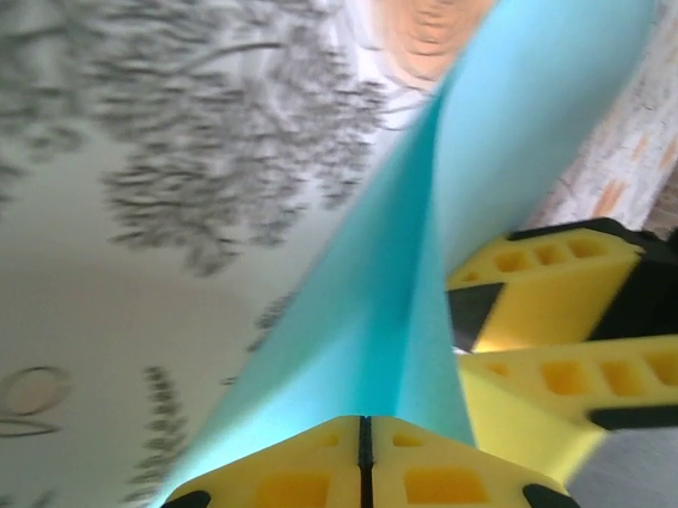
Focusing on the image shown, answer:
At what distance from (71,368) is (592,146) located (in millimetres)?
222

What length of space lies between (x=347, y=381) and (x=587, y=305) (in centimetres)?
8.0

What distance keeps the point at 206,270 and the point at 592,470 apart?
0.094 meters

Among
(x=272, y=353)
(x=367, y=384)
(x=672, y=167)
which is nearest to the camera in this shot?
(x=272, y=353)

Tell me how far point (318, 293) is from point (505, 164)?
78mm

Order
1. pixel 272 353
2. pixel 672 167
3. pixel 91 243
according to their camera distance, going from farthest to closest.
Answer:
pixel 672 167 > pixel 272 353 > pixel 91 243

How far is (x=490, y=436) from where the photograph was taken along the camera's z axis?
112mm

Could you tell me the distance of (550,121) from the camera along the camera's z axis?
151mm

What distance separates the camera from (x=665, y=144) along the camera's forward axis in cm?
39.4

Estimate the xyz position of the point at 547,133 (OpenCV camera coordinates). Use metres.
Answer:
(0.070, -0.041, 0.155)

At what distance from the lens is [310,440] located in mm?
78

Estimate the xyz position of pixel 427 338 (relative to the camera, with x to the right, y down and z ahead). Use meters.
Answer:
(0.022, 0.021, 0.115)

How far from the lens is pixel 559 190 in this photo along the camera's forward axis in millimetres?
198

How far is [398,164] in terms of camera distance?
96 mm

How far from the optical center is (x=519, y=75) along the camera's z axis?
0.392ft

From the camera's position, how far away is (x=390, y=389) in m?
0.139

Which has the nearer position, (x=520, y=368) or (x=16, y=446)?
(x=16, y=446)

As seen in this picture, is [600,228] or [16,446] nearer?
[16,446]

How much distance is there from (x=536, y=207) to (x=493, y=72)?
8.9 centimetres

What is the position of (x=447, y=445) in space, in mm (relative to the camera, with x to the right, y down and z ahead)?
(18, 31, 75)

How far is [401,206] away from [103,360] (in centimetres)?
6.6

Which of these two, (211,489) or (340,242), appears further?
(340,242)

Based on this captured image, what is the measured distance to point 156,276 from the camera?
0.208 ft
